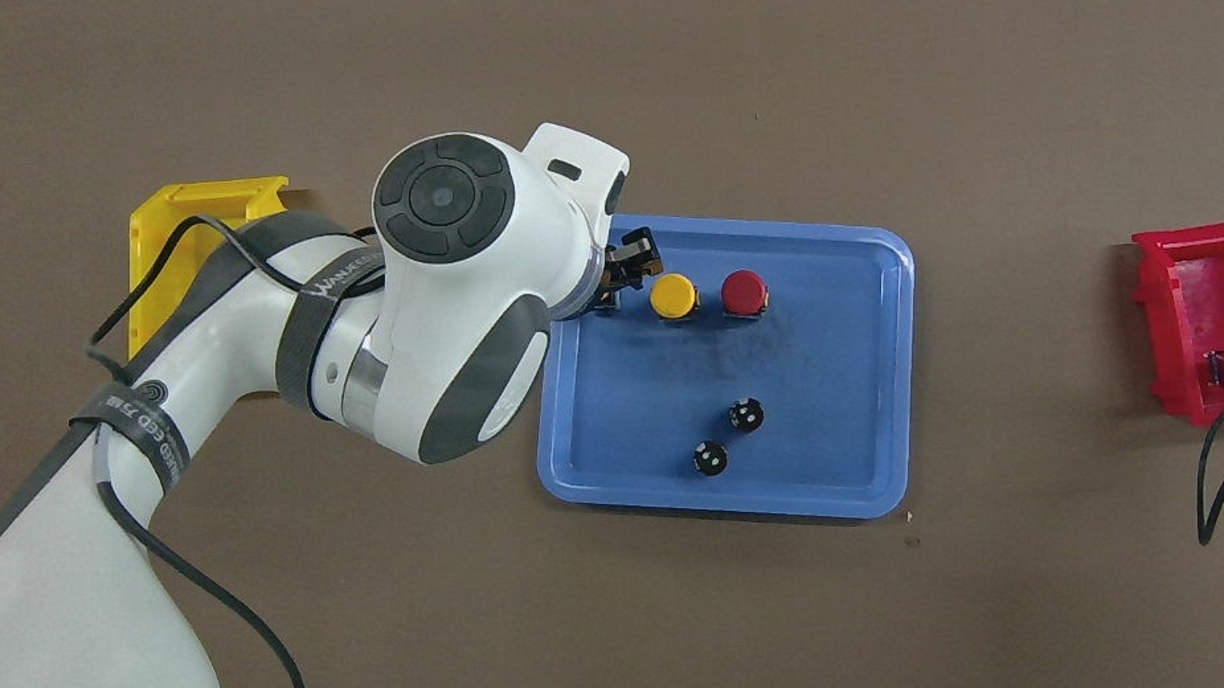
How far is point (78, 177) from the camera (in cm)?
87.9
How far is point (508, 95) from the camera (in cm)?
88.4
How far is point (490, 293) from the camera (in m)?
0.467
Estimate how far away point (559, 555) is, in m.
0.837
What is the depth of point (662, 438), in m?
0.842
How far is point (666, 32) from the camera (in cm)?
88.8
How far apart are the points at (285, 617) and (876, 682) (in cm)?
53.5
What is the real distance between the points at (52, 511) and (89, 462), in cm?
2.6
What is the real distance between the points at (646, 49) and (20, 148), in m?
0.615
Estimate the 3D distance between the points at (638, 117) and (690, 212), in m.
0.110
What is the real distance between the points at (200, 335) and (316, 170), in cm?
46.1
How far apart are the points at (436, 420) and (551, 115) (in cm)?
48.0
